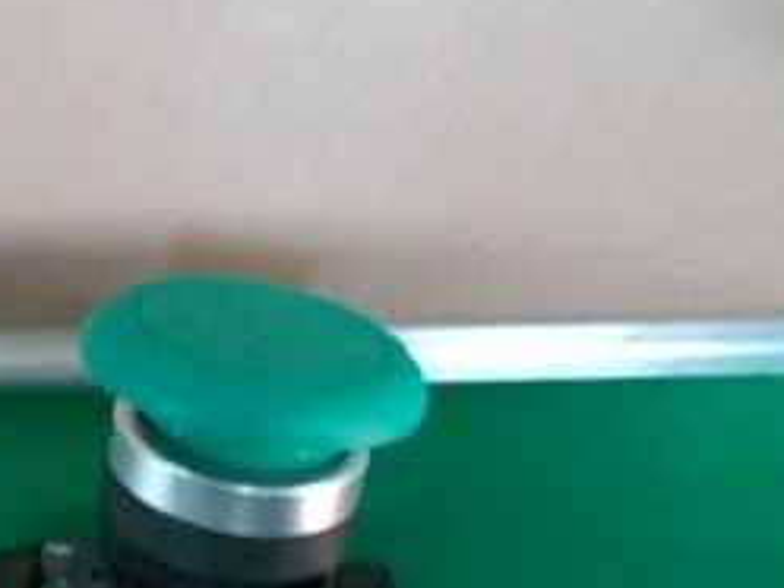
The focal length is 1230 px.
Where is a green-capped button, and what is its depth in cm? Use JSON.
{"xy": [263, 380], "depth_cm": 13.6}
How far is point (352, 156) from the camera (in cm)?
25.0
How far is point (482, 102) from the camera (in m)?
0.25
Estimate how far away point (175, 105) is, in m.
0.25
